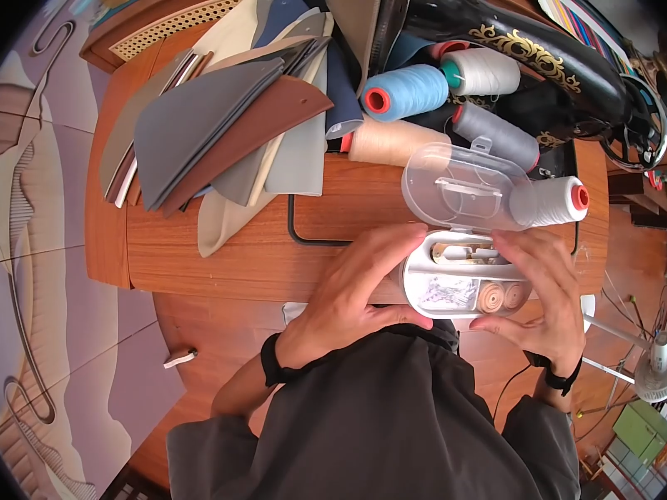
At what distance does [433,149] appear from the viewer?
8.73 inches

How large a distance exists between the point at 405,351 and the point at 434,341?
0.346 feet

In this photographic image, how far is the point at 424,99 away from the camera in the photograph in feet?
0.66

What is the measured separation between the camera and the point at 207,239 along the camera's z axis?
0.876 ft

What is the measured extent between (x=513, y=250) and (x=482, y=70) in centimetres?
20.9

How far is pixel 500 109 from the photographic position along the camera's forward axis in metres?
0.25

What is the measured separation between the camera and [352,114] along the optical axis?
189 millimetres

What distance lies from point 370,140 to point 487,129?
135 mm

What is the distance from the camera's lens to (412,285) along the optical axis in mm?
195

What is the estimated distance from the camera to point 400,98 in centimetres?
18.1

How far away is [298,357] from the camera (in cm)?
24.7

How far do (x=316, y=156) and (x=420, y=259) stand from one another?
12.1 centimetres

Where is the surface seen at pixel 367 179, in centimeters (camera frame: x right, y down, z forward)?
(3.7, -7.6, 26.9)

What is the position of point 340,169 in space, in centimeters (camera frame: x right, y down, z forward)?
(0.8, -8.8, 27.2)

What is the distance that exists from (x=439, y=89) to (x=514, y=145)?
10.3cm

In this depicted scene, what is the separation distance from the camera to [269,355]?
0.26 m

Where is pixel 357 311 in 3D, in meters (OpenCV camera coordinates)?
(0.018, 0.048, 0.196)

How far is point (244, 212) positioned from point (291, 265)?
0.08 m
